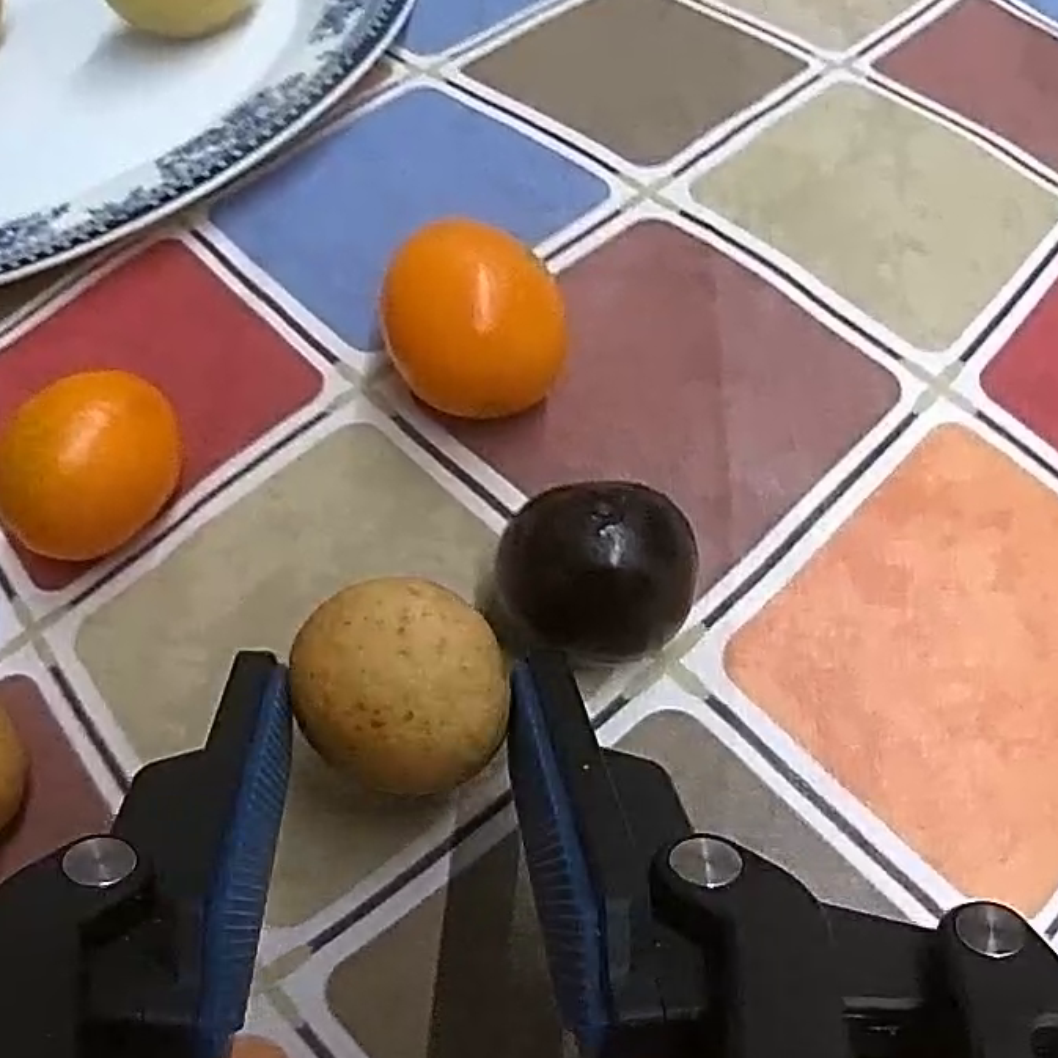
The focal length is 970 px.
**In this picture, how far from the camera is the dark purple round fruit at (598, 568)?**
About 12.9 centimetres.

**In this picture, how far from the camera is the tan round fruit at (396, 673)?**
About 11.1 centimetres.

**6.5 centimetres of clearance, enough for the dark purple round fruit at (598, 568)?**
Yes.

